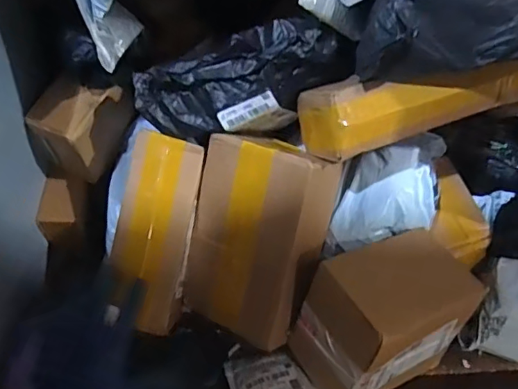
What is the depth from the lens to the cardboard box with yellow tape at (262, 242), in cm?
65.7
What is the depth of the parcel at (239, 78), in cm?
62.8
